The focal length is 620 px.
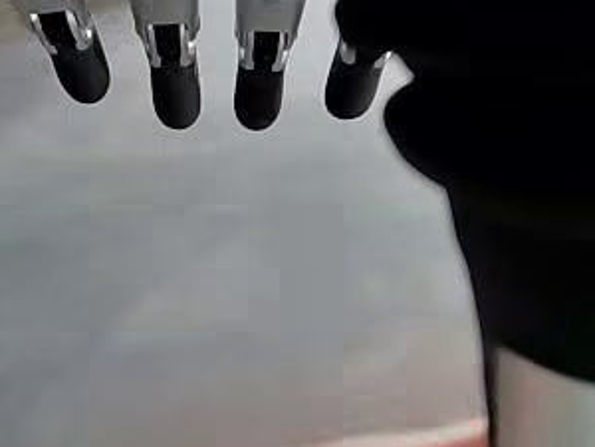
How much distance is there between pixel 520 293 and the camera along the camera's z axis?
0.073m

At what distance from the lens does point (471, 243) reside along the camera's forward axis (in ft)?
0.250

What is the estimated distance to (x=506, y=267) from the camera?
7.2 centimetres

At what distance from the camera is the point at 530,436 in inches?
3.22

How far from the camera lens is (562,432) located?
7.8 cm
